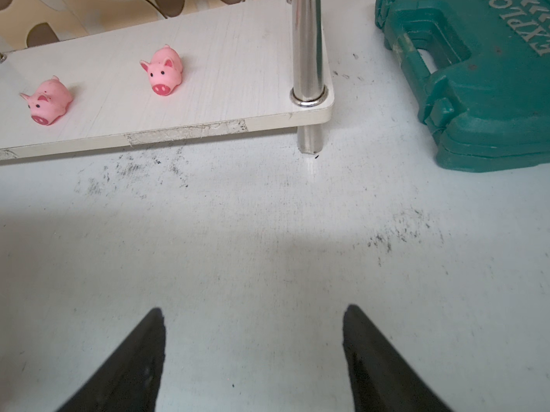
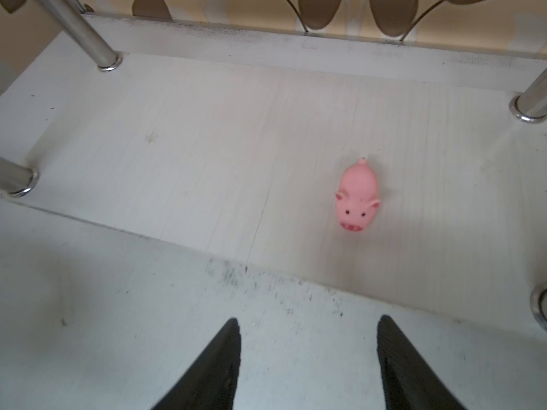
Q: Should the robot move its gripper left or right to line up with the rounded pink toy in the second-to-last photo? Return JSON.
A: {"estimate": "left"}
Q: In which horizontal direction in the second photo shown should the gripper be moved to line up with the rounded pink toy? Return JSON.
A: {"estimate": "right"}
